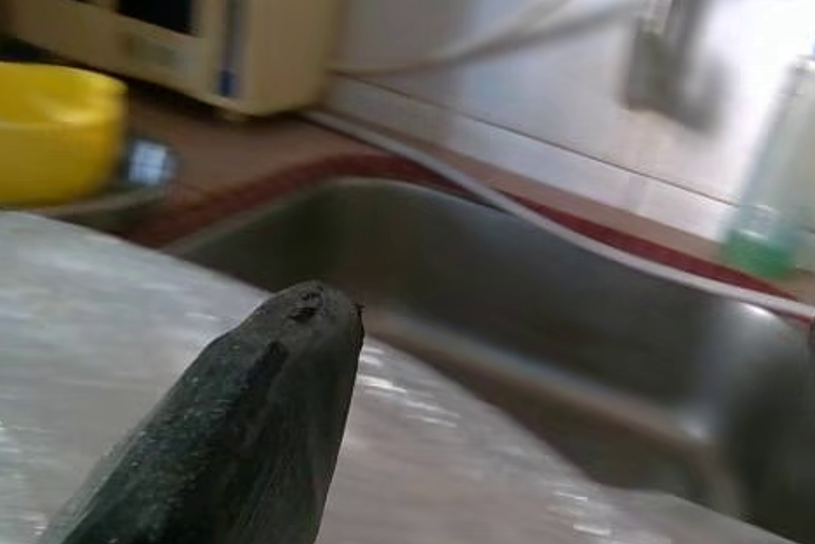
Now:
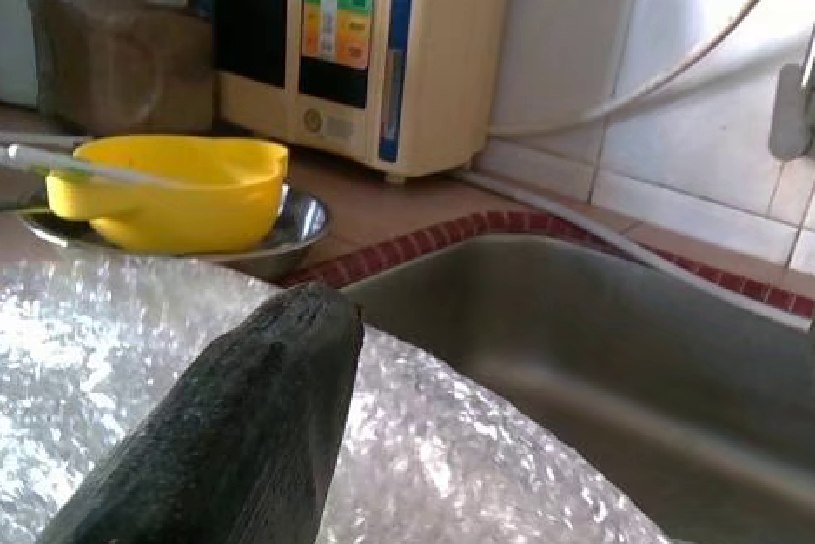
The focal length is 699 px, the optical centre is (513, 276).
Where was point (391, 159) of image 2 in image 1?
[229, 94]
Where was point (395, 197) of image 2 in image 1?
[233, 136]
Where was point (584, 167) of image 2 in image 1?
[435, 109]
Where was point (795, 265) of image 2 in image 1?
[638, 210]
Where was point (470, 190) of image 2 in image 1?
[315, 130]
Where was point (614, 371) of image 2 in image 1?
[470, 315]
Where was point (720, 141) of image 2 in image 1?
[570, 89]
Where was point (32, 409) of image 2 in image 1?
out of view
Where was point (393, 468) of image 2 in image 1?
hidden
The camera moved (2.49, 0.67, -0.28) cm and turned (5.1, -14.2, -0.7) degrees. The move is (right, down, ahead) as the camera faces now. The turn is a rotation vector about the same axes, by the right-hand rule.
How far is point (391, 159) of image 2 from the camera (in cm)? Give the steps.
Same point in image 1: (229, 94)
Lens distortion: small
With the camera's turn undone = (229, 94) rotated by (-5.1, 14.2, 0.7) degrees = (421, 167)
Disparity in x = 421 - 391 = 30 px
Pixels from centre = 421 - 513 = -92 px
Depth = (focal length * move right - pixels from centre * move ahead) / disparity = (699 * 2.49 - (-92) * (-0.28)) / 30 = (1740.51 - 25.76) / 30 = 1714.75 / 30 = 57.2 cm
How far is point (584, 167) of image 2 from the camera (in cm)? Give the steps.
Same point in image 1: (435, 109)
Lens distortion: small
With the camera's turn undone = (435, 109) rotated by (-5.1, 14.2, 0.7) degrees = (611, 174)
Disparity in x = 611 - 584 = 27 px
Pixels from centre = 611 - 513 = 98 px
Depth = (focal length * move right - pixels from centre * move ahead) / disparity = (699 * 2.49 - 98 * (-0.28)) / 27 = (1740.51 - (-27.44)) / 27 = 1767.95 / 27 = 65.5 cm
